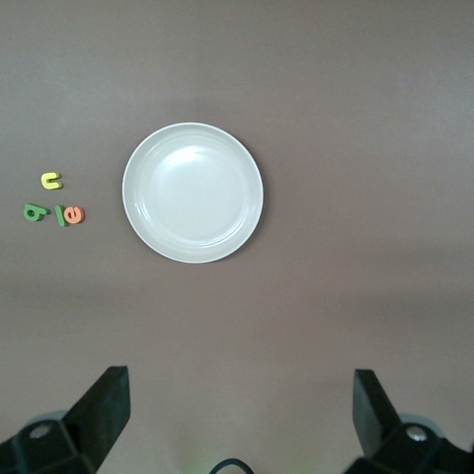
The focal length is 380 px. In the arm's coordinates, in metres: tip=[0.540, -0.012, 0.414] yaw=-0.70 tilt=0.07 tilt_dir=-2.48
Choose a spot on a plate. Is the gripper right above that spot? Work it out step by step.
Plate: at (192, 180)
Going straight down, the gripper lands at: (264, 227)
Error right in the picture ≈ -0.103 m
Error up in the picture ≈ 0.073 m
Picture right, in the arm's axes = (cos(yaw), sin(yaw)) = (cos(-0.70), sin(-0.70)) = (0.765, -0.644)
Picture up, in the arm's axes = (-sin(yaw), cos(yaw)) = (0.644, 0.765)
Move = error right × picture right + error up × picture up = -0.103 × (0.765, -0.644) + 0.073 × (0.644, 0.765) = (-0.032, 0.122) m
New position = tip + move = (0.540, -0.012) + (-0.032, 0.122) = (0.508, 0.110) m
Distance to move = √((-0.032)² + 0.122²) = 0.126 m
Lined up (within 0.02 m)? 0.126 ≥ 0.02, so no
